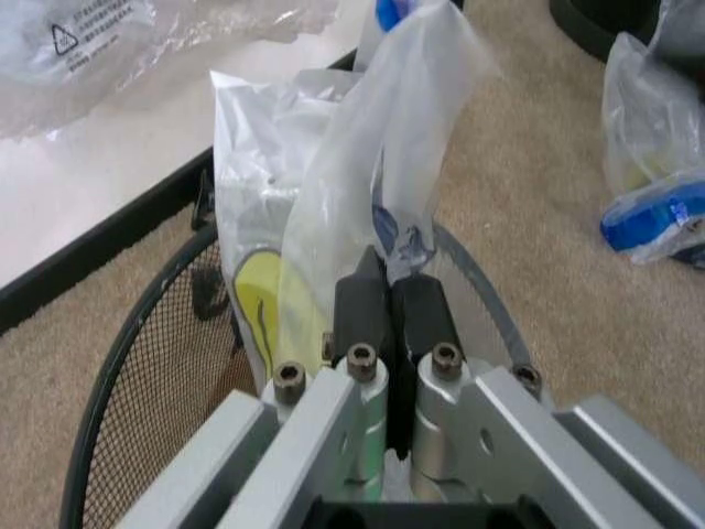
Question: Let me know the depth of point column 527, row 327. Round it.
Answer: Roughly 45 centimetres.

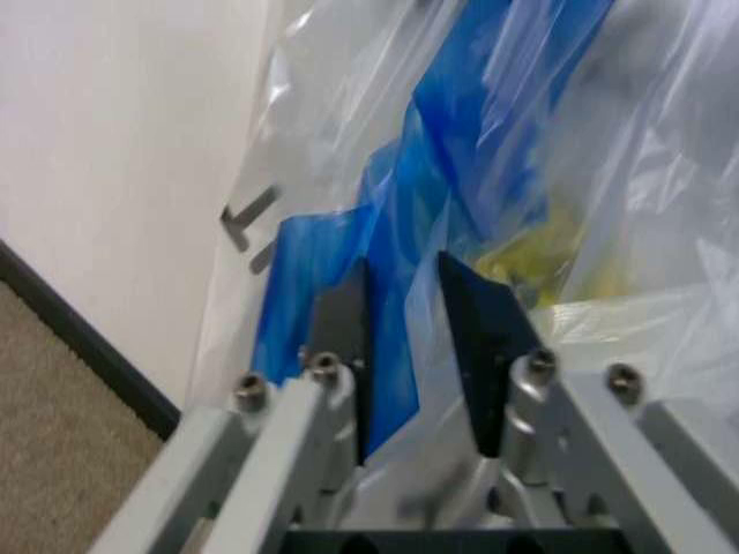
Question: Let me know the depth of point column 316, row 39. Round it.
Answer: Roughly 29 centimetres.

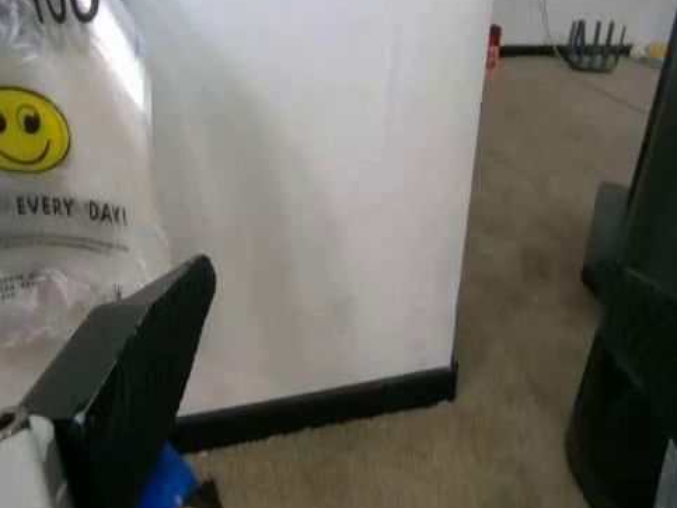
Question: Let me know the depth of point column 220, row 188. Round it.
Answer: Roughly 56 centimetres.

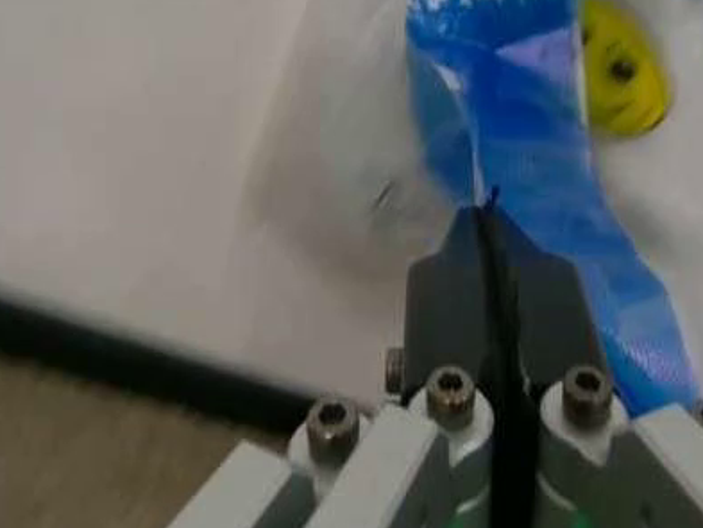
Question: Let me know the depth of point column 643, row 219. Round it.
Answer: Roughly 43 centimetres.

